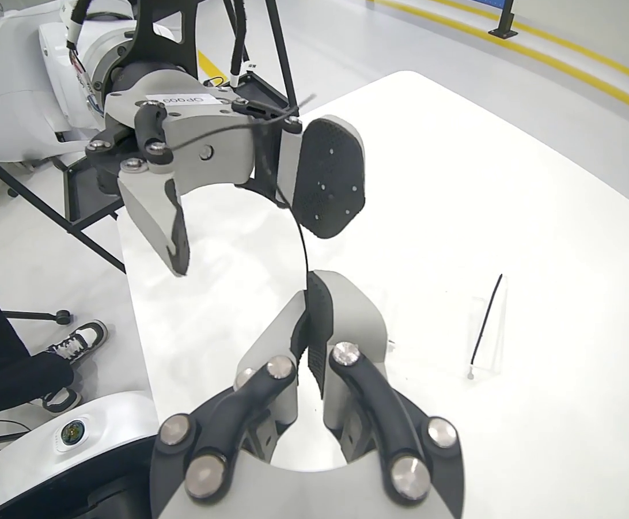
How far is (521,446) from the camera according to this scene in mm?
211

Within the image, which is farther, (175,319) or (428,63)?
(428,63)

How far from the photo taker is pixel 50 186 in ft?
4.731

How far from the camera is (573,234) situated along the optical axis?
29.4 cm

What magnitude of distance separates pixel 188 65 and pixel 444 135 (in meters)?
0.368

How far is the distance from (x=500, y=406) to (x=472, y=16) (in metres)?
2.082

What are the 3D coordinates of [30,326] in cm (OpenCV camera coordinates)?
(-101.4, 23.7, 94.3)

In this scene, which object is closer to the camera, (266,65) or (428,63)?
(428,63)

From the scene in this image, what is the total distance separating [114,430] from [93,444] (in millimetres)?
38

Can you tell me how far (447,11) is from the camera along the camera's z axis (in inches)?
61.00

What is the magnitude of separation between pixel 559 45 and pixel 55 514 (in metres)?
2.335

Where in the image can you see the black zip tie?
(302,241)

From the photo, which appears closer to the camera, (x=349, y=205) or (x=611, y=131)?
(x=349, y=205)

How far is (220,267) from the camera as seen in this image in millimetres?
359

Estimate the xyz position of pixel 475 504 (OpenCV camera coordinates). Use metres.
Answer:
(0.124, 0.190, 0.198)

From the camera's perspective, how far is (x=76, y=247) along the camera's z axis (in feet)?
3.702

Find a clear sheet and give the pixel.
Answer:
(489, 340)

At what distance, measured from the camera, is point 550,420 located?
0.707ft

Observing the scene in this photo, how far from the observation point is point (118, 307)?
37.63 inches
